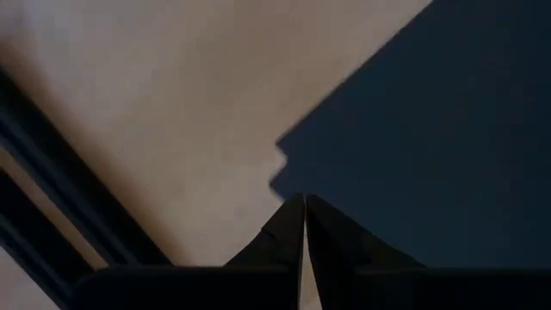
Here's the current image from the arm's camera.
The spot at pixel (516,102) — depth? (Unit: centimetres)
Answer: 14.6 cm
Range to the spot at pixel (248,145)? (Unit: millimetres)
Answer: 170 mm
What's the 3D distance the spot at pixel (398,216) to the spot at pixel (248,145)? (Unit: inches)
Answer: 4.0 in
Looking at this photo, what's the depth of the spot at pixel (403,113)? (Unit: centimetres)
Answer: 15.6 cm
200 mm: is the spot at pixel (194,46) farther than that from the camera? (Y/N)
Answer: N
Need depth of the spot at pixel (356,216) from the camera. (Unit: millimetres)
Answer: 173 mm
